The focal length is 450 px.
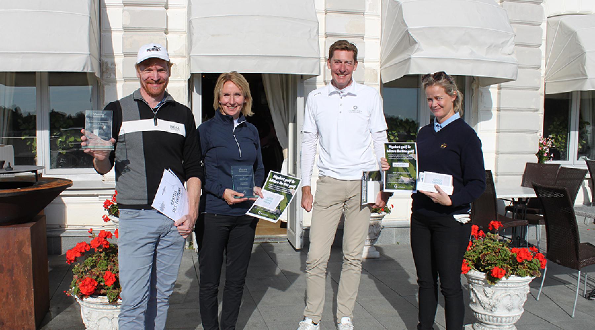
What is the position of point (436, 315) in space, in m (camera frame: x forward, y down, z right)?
(4.12, 1.38, 1.27)

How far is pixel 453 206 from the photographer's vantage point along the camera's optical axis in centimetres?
306

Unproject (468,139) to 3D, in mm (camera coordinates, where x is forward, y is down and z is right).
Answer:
(3006, -168, 1138)

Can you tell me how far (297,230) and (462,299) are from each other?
3.32m

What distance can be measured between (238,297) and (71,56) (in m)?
3.69

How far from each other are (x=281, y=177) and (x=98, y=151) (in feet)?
4.37

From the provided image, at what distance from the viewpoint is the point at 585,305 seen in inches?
175

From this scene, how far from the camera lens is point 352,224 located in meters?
3.56

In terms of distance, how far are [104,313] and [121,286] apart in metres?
0.75

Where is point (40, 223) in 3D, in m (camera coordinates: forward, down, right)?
(3.89, 0.50, -2.21)

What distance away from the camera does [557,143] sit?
328 inches

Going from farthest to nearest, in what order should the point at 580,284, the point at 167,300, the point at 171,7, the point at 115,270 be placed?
1. the point at 171,7
2. the point at 580,284
3. the point at 115,270
4. the point at 167,300

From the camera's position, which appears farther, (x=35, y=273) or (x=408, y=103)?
(x=408, y=103)

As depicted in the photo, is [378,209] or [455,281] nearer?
[455,281]

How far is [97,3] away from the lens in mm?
5855

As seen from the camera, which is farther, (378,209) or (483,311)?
(378,209)

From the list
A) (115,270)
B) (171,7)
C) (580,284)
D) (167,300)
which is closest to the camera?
(167,300)

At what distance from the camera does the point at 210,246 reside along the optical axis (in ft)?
10.4

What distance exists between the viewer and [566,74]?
754 cm

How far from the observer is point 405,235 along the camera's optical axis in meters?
6.82

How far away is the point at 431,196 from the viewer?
9.95 ft

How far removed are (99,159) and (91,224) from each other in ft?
13.4

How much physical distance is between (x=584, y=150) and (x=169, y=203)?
859 centimetres
